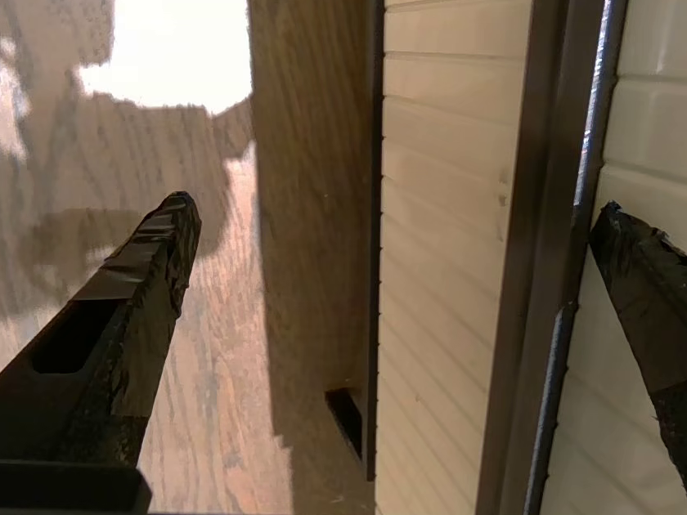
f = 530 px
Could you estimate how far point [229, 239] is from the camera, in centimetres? The camera is 38.8 cm from point [229, 239].
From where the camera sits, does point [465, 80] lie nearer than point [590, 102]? no
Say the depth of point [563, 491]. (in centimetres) That's 16.0 cm.
